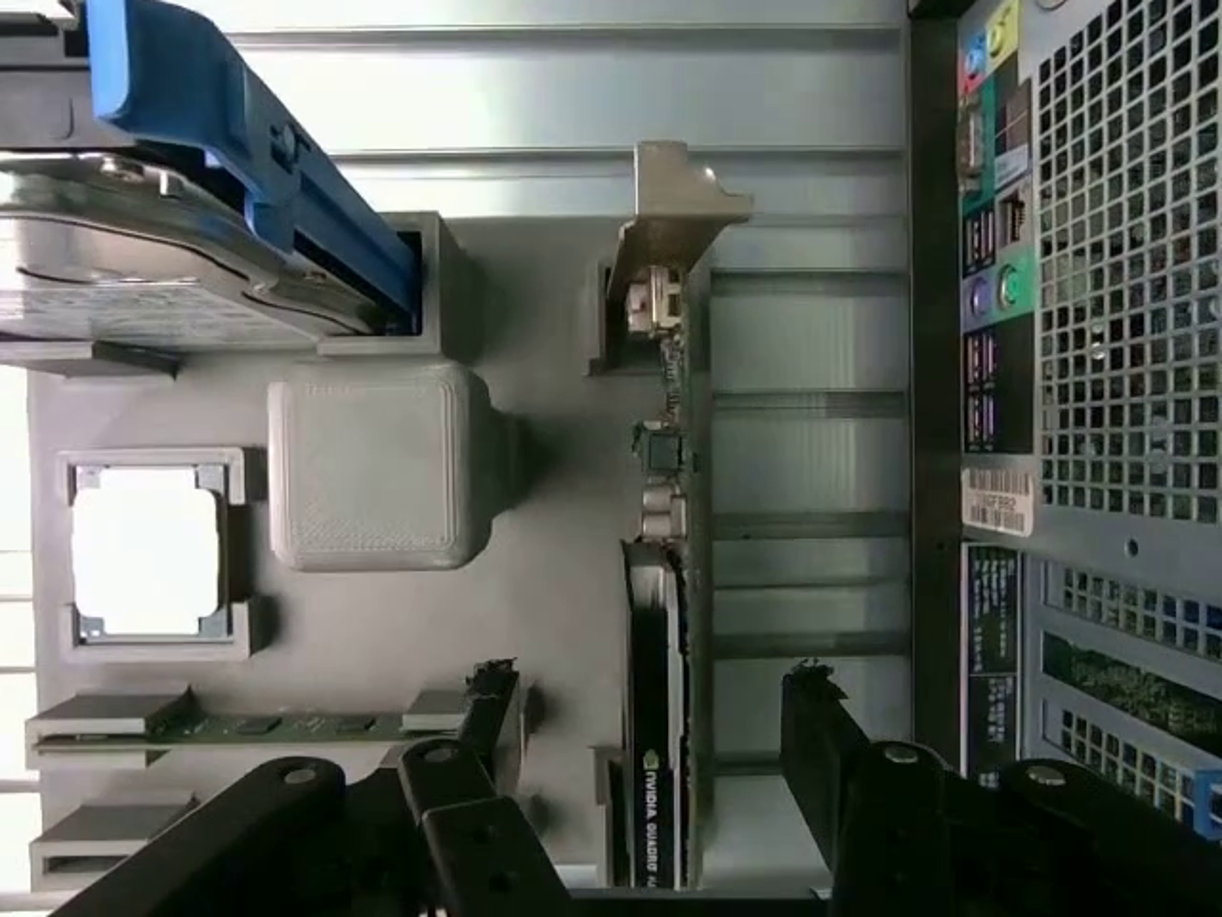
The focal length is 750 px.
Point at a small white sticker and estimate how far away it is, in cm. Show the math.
Pixel: (999, 495)
Edges: (997, 469), (997, 530)
Size in the image = 530 - 469 = 61 px
True size ≈ 1.7 cm
Depth = focal length * true size / size in the image = 750 * 1.7 / 61 = 20.9 cm
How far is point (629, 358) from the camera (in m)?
0.22
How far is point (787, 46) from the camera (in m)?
0.24
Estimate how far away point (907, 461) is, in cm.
24.5
